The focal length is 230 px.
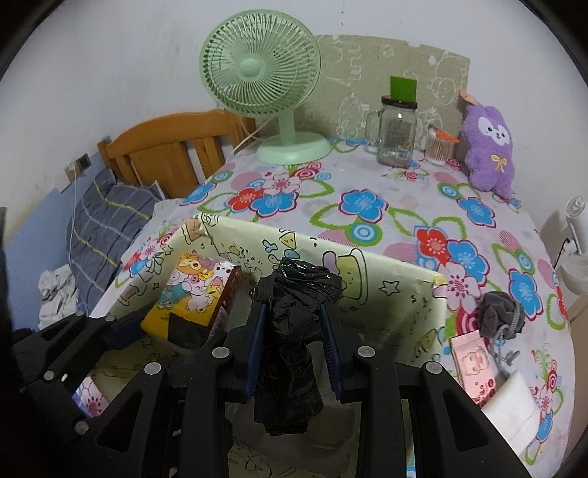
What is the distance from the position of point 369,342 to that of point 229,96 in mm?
421

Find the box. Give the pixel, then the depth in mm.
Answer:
(368, 258), 131 mm

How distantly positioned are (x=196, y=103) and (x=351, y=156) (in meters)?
0.521

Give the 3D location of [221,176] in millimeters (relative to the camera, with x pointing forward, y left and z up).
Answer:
(442, 148, 158)

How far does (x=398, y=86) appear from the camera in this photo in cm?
29.3

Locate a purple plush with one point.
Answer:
[488,147]

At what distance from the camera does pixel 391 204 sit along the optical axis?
321mm

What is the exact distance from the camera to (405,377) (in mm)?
67

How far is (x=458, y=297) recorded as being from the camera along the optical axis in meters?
0.201

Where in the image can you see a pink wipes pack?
(474, 367)

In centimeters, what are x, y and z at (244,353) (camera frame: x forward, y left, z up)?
(7.9, 1.8, -3.9)

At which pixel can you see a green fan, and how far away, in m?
(261, 72), 0.273 m

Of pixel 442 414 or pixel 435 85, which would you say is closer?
pixel 442 414

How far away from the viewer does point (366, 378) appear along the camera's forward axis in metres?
0.068

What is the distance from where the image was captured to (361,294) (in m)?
0.148

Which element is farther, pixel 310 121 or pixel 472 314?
pixel 310 121

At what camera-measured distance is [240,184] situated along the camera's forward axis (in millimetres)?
408

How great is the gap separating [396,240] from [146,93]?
0.937m

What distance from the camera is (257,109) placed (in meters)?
0.342

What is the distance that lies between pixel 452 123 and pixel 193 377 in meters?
0.639

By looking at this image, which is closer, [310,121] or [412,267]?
[412,267]

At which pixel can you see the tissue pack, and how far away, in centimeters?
(195, 290), 13.8 centimeters

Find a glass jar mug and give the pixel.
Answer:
(397, 135)
